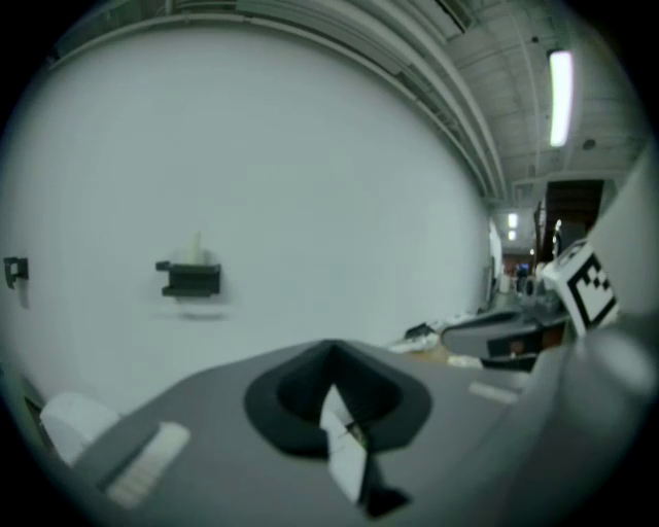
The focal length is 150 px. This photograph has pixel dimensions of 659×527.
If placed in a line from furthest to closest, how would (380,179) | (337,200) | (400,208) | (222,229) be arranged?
(400,208), (380,179), (337,200), (222,229)

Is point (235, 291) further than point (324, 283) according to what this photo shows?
No

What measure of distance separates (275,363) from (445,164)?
6.517ft

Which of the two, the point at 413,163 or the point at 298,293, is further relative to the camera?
the point at 413,163

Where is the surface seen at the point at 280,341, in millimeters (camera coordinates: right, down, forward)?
(-192, 291, 532)

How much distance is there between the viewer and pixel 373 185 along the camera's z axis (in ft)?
2.361

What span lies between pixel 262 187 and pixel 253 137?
0.205 meters

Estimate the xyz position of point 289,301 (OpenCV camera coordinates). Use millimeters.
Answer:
(-153, 136, 547)

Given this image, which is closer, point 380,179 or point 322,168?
point 322,168

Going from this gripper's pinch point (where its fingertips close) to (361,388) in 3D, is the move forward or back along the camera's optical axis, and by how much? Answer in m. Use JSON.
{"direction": "back", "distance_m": 0.040}

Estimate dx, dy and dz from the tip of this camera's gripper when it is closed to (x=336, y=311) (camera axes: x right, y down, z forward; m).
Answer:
(0.011, 0.150, 0.538)

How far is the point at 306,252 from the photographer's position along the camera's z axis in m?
0.570

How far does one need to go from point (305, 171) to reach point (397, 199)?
559 mm

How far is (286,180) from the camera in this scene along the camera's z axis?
51.0cm

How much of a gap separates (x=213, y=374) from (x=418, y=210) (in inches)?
46.03

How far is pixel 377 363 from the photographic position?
0.068 m

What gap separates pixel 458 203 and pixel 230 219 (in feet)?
6.827

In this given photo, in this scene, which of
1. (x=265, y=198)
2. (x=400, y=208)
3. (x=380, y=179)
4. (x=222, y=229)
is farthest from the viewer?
(x=400, y=208)

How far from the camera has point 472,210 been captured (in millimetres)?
1747

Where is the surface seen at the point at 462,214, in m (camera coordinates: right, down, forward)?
(1.558, -0.590, 1.473)

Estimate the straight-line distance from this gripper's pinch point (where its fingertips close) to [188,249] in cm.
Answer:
44.5

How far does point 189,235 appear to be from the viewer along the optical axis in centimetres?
37.3

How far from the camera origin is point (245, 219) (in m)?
0.456

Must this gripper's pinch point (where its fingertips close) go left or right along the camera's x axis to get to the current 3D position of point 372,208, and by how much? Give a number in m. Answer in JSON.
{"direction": "right", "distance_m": 0.190}

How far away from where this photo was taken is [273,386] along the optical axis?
0.161 feet

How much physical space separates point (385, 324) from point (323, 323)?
404mm

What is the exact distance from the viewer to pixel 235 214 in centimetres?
43.8
